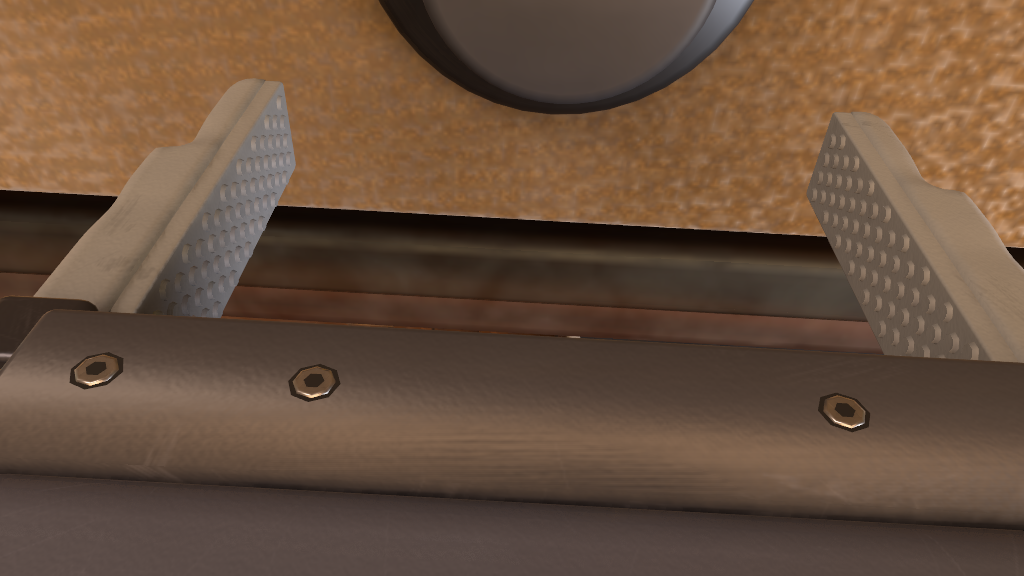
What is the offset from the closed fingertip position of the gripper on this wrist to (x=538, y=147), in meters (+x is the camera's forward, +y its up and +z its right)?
(0.083, 0.013, 0.000)

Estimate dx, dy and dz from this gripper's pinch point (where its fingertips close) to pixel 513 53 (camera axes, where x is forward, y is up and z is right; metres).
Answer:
(0.015, 0.023, -0.009)

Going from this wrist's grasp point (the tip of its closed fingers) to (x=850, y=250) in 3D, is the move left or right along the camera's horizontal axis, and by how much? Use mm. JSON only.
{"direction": "right", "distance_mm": 54}

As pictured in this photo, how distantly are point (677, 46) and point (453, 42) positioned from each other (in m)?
0.05

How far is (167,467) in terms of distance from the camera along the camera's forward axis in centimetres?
6.5

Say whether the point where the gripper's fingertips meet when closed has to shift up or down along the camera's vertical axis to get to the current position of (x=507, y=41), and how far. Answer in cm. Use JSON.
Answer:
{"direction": "up", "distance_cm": 2.5}

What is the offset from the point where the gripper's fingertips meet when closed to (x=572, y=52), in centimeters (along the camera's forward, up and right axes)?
(1.4, 2.3, 0.5)

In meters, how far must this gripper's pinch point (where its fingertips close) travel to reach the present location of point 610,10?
0.03

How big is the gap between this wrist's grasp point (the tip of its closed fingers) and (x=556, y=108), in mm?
65

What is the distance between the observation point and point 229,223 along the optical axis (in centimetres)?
12.9

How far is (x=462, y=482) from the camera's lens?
6.5 cm

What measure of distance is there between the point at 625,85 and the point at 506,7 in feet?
0.11

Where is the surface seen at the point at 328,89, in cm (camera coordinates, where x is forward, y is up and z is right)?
(23.4, 6.1, -5.6)

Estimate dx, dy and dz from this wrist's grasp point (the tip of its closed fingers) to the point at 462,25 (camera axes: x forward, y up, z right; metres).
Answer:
(0.011, 0.028, -0.020)

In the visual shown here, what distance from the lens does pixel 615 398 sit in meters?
0.07

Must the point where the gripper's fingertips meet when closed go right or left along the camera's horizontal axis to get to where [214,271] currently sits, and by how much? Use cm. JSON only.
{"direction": "left", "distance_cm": 5.7}

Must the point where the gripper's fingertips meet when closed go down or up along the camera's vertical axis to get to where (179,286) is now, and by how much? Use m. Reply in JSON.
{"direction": "down", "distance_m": 0.031}

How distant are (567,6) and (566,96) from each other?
2.1 centimetres

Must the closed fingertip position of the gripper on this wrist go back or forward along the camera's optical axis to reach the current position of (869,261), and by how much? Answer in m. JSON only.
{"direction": "back", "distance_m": 0.027}

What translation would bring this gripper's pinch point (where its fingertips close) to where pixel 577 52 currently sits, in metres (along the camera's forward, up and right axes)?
(0.014, 0.023, 0.006)
